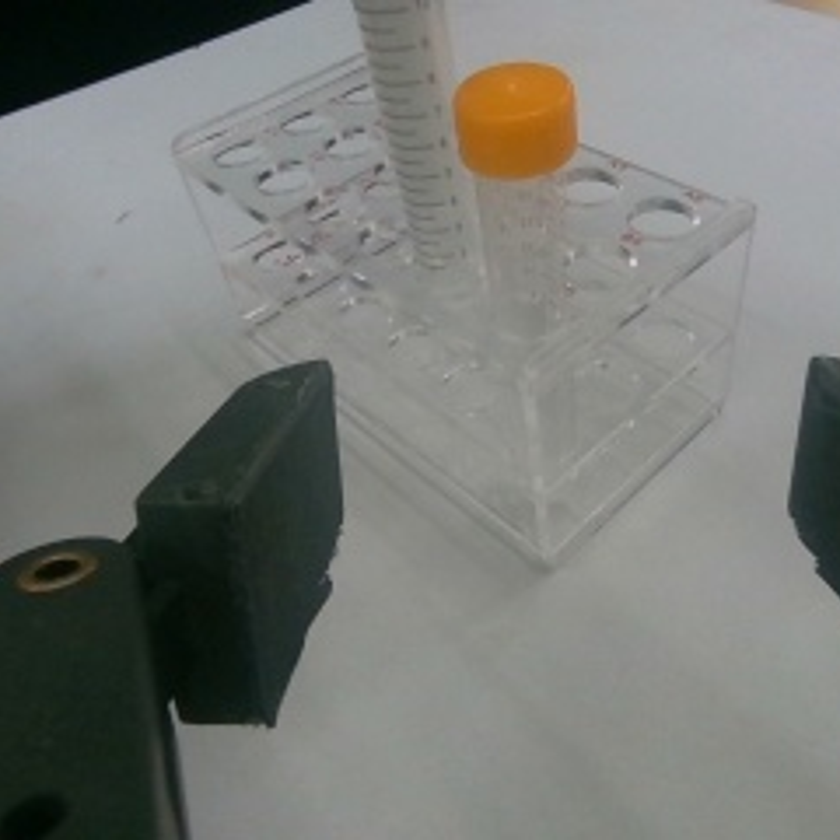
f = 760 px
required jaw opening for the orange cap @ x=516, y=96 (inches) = 0.8
